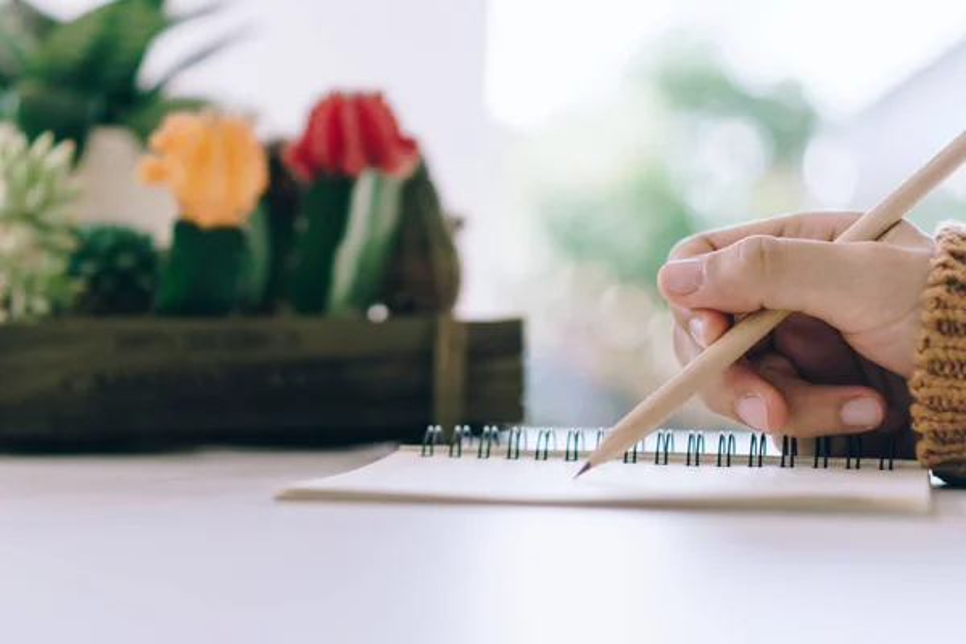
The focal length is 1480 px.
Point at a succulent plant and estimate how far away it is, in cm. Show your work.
Location: (337, 197)
Edges: (319, 313), (366, 94)
Size in pixels = sqrt((366 - 319)^2 + (313 - 94)^2) = 224 px
Physical size: about 9.8 cm
Depth = focal length * physical size / size in pixels = 1480 * 9.8 / 224 = 64.8 cm
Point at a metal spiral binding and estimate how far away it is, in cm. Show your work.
Location: (659, 448)
Edges: (424, 438), (894, 454)
Size in pixels = sqrt((894 - 424)^2 + (454 - 438)^2) = 470 px
Physical size: about 15.4 cm
Depth = focal length * physical size / size in pixels = 1480 * 15.4 / 470 = 48.5 cm
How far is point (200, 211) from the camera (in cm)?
62.4
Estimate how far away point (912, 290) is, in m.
0.441
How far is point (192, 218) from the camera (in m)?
0.625
